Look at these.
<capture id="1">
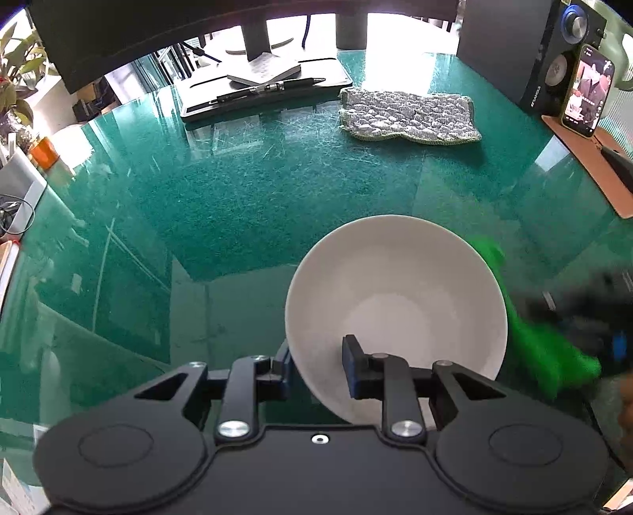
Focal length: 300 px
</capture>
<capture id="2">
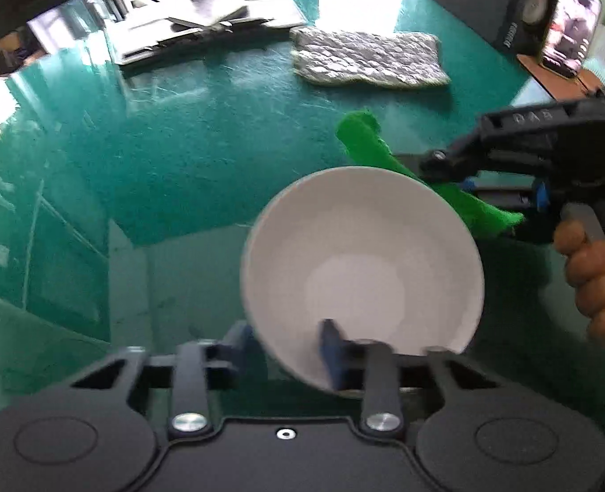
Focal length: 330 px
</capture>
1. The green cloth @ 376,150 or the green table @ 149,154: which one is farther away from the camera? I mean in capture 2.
green table
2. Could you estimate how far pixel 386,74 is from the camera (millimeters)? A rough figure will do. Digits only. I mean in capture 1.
352
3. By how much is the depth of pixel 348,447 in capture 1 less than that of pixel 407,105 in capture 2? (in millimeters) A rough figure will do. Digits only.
214
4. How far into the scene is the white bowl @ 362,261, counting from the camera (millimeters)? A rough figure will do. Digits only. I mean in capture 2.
144
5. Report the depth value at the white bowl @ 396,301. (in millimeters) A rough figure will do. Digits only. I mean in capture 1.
157
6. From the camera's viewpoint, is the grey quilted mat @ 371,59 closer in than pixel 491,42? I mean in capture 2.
Yes.
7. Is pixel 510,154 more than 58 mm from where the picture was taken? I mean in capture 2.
Yes.
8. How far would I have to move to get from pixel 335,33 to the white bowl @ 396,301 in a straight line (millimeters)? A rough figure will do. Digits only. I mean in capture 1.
634
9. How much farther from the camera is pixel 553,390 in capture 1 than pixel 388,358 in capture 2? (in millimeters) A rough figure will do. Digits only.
60
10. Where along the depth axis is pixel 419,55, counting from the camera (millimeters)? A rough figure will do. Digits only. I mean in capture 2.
292
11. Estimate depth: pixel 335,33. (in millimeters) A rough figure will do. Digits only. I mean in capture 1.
488
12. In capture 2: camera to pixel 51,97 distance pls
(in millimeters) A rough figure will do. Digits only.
288
